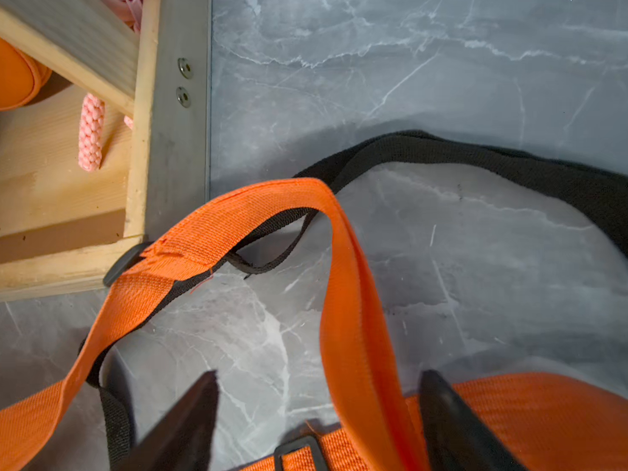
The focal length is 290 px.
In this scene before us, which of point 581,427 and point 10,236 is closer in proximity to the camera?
point 581,427

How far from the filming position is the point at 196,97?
0.20m

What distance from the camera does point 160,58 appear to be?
0.18 m

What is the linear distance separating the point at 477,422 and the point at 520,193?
120mm

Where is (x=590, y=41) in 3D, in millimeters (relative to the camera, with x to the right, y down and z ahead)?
(146, -95, 144)

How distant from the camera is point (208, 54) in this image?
8.84 inches

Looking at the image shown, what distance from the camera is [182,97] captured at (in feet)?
0.62

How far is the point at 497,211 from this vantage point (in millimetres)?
146

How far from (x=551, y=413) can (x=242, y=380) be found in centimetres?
14.8

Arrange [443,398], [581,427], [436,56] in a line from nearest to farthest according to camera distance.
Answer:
[443,398] → [581,427] → [436,56]

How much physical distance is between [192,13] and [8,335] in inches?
11.33

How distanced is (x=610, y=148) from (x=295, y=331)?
183 millimetres

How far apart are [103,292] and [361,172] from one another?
0.21m

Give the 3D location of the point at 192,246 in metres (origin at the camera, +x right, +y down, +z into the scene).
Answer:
(-0.058, 0.005, 0.139)

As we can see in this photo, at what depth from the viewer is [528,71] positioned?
0.15m

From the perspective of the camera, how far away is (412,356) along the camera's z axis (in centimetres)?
14.8

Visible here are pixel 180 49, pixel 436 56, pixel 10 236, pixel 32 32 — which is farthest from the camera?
pixel 10 236

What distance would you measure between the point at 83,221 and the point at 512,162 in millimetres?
303

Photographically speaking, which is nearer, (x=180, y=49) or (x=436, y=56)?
(x=436, y=56)

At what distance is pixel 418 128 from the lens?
0.17m

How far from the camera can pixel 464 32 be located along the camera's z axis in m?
0.17

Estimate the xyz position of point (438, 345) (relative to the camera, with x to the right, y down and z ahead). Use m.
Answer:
(0.063, 0.051, 0.145)
